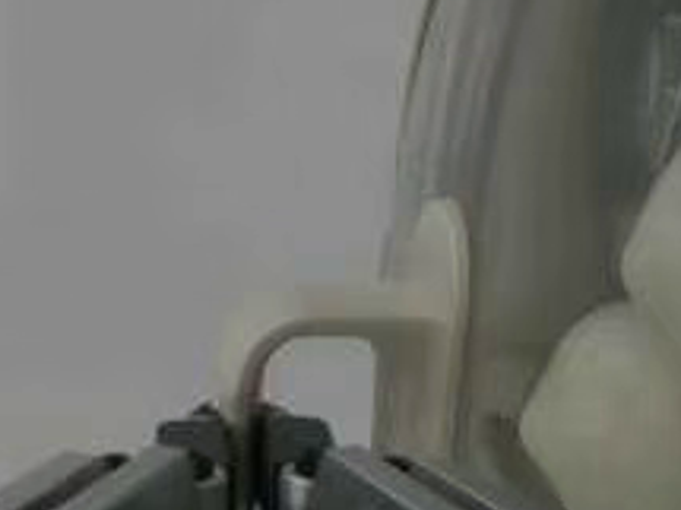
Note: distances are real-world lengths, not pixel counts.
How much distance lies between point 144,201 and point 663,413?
0.32 metres

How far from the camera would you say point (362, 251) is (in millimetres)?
544

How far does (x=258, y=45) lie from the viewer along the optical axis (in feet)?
1.69

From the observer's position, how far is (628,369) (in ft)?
0.92

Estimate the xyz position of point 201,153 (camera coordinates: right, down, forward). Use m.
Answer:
(-0.072, -0.052, 0.527)

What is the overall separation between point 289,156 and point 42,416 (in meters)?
0.19

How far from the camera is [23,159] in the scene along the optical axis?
513 millimetres

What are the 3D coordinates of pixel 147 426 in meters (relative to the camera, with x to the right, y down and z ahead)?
(-0.103, 0.089, 0.548)

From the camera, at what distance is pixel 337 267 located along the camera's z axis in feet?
1.79

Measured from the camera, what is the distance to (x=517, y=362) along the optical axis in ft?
1.08

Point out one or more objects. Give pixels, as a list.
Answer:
- cover (574, 30)

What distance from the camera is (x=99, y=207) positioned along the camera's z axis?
52.5 cm

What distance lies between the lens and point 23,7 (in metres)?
0.49

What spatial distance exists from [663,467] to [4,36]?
0.36 m
